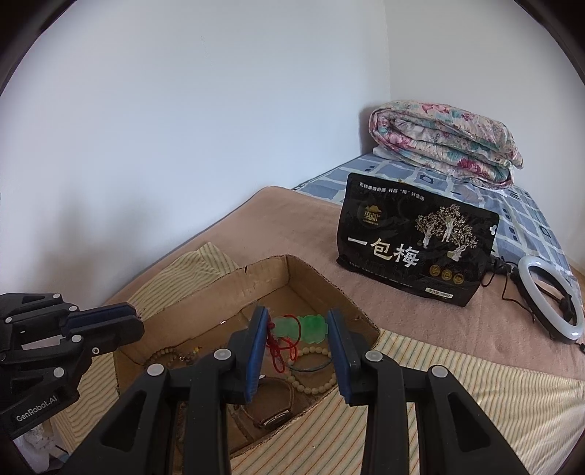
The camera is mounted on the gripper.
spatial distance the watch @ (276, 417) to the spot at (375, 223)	27.6 centimeters
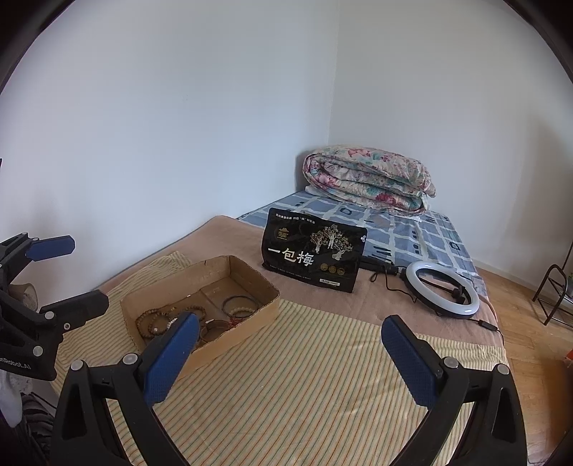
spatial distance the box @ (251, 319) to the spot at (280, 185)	91.9 centimeters
